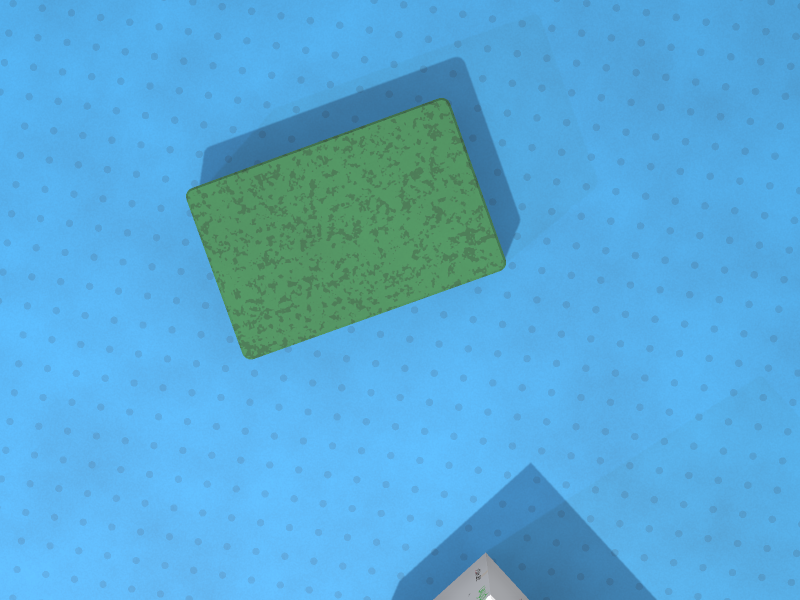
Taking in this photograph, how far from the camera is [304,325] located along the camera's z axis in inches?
22.59

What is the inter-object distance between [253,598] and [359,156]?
0.626ft

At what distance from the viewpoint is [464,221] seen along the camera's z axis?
22.44 inches

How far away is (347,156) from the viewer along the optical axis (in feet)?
1.87

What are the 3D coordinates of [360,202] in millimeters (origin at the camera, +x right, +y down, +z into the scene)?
(-16, -38, 571)

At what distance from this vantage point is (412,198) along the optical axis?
570 millimetres

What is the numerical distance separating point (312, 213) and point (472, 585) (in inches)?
6.27

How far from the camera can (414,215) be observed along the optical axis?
0.57 meters

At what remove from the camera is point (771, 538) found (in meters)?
0.60

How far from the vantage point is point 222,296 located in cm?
57.5

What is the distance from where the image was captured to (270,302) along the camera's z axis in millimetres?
574

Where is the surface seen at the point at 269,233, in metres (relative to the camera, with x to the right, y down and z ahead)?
(-0.052, -0.026, 0.573)

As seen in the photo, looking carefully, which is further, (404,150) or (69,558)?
(69,558)

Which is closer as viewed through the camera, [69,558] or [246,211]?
[246,211]

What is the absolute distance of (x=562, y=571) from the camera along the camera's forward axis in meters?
0.60

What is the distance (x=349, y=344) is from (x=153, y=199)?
0.10 metres

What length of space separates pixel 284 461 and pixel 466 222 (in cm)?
12.8

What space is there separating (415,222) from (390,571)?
14.8cm

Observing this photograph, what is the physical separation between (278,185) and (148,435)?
0.399 feet

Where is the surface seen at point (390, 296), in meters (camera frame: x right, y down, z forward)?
(-0.004, -0.001, 0.572)
